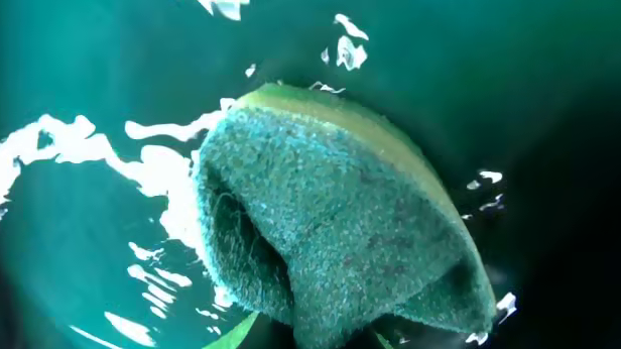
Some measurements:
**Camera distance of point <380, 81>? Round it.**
About 8 centimetres.

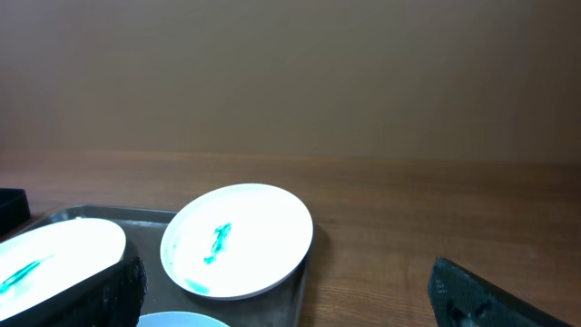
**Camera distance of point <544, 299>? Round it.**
About 29 centimetres.

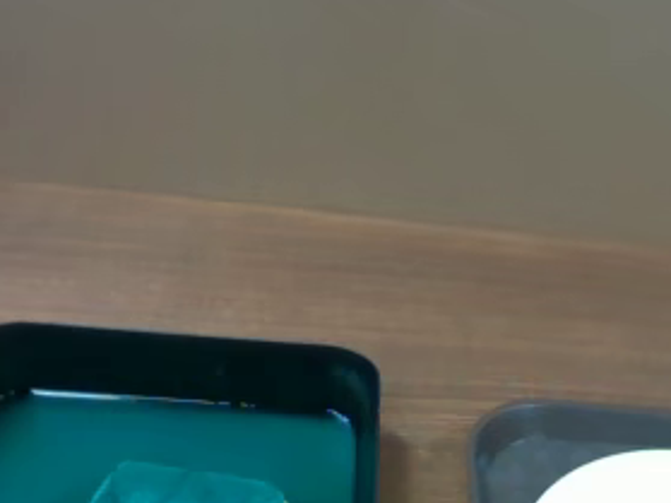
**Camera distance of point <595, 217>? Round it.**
About 60 centimetres.

